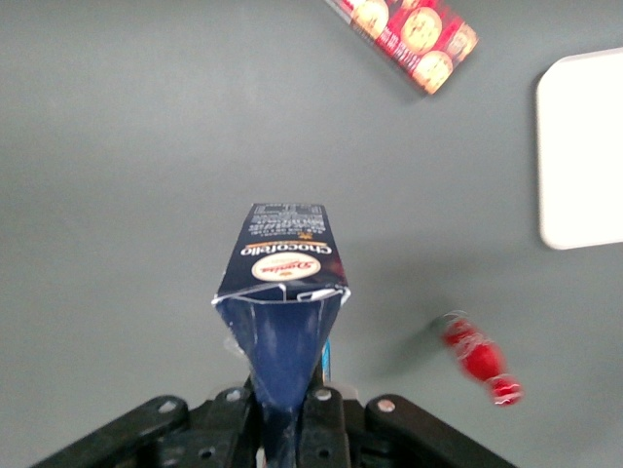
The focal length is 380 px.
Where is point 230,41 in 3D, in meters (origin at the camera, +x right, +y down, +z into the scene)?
(-0.105, -0.248, 0.471)

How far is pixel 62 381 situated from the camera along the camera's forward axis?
0.560m

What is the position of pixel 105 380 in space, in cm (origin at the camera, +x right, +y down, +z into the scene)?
(-31.2, 21.1, 56.0)

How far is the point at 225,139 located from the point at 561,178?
462 millimetres

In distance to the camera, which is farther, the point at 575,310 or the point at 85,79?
the point at 575,310

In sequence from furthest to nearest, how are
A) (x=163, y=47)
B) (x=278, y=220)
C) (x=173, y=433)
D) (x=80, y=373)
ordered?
(x=80, y=373) → (x=163, y=47) → (x=278, y=220) → (x=173, y=433)

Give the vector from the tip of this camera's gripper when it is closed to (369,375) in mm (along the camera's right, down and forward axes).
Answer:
(96, 156, 411)

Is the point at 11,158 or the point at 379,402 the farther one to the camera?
the point at 11,158

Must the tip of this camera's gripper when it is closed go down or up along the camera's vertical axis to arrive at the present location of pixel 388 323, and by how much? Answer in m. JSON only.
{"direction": "down", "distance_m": 0.072}

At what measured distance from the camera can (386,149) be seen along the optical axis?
50.3 cm

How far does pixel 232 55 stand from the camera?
47.4cm

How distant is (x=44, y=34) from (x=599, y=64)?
2.309 feet

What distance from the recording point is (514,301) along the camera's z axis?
0.558 meters

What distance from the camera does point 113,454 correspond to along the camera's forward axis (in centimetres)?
9.2

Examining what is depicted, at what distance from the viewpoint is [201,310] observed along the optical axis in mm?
540

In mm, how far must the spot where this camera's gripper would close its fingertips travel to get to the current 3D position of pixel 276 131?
384

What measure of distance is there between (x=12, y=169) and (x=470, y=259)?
638 mm

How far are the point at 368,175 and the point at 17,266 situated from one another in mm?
504

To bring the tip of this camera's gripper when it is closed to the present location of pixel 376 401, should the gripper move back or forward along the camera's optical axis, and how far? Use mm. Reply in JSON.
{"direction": "back", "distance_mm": 53}

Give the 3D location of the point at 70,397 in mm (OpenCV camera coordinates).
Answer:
(-367, 238, 565)

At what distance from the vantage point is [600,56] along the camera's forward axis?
1.588 ft

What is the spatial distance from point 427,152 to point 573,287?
302 mm

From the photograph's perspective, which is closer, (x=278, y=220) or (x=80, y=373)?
(x=278, y=220)

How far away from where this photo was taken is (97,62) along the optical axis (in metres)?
0.473

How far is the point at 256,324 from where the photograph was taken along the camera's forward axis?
0.103 meters

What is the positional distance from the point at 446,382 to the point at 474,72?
44.6 centimetres

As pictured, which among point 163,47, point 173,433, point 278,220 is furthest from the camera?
point 163,47
